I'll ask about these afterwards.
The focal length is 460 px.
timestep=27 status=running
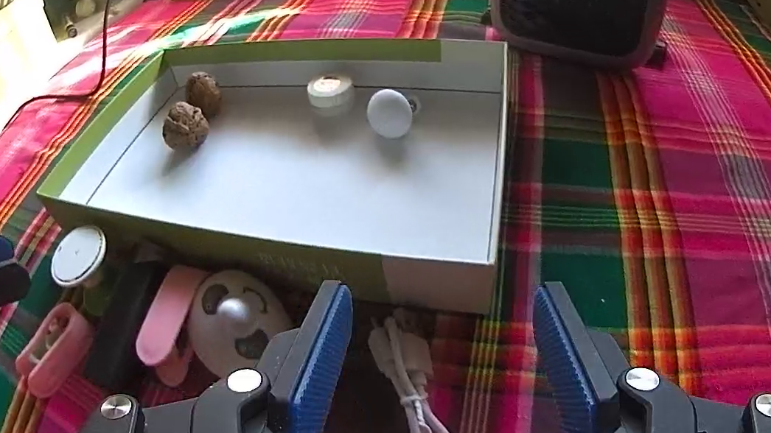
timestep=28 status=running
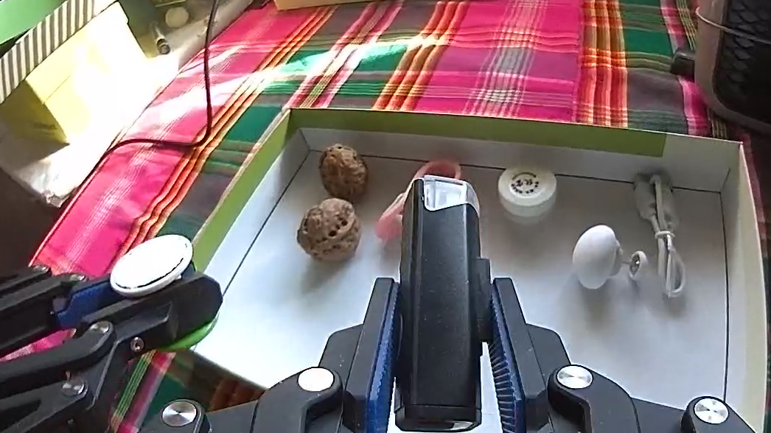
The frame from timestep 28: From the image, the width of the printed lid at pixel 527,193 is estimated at 2.6 centimetres.
